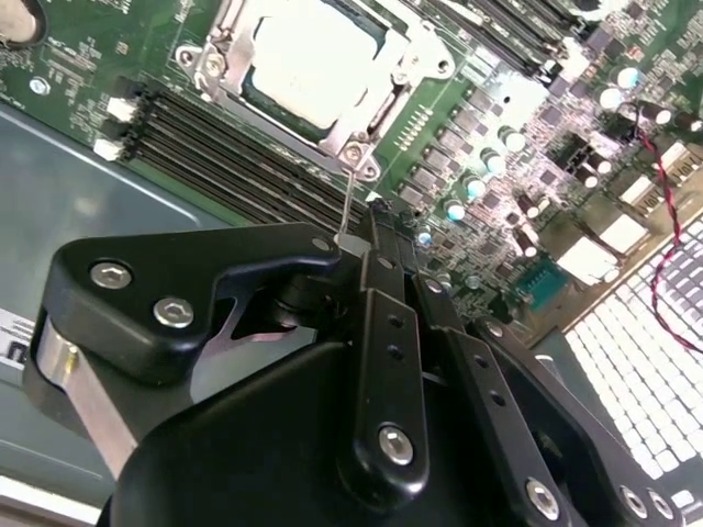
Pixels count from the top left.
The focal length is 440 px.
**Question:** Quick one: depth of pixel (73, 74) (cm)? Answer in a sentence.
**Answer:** Pixel (73, 74) has a depth from the camera of 19.0cm.

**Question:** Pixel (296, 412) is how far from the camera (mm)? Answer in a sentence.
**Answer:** Measured from the camera, pixel (296, 412) is 69mm away.

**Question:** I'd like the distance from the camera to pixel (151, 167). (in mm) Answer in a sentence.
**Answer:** From where the picture was taken, pixel (151, 167) is about 208mm away.

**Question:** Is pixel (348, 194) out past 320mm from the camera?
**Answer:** No.

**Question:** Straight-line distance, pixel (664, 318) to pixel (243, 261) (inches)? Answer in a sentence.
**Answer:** The real-world distance between pixel (664, 318) and pixel (243, 261) is approximately 6.5in.

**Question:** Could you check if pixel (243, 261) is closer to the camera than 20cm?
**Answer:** Yes.

